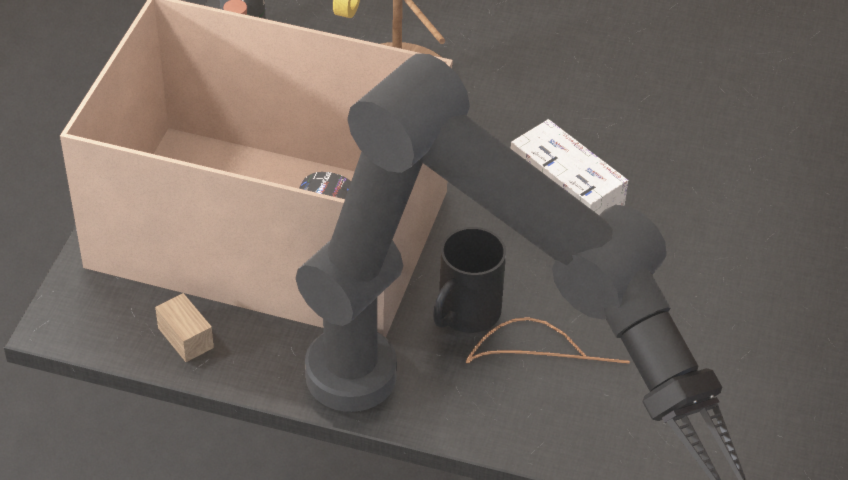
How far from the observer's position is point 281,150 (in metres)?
2.302

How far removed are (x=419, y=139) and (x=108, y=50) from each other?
206.5 centimetres

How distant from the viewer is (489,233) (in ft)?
6.845

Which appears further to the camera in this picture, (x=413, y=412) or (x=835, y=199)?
(x=835, y=199)

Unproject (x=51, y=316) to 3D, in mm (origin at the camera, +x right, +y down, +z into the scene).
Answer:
(-438, 90, 2119)

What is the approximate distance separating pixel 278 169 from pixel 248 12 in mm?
243

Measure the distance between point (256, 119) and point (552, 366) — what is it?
505 mm

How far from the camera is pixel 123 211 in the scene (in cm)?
207.3

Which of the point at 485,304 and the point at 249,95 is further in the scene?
the point at 249,95

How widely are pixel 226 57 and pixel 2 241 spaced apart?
117.8cm

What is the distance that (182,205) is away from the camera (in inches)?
80.06

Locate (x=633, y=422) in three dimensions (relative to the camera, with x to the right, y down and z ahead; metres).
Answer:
(0.236, 0.206, 2.030)

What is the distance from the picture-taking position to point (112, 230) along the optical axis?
210.4cm

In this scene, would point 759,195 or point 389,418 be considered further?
point 759,195

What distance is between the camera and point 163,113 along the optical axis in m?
2.304

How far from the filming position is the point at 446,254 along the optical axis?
209.5 centimetres

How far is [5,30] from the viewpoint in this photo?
143.29 inches
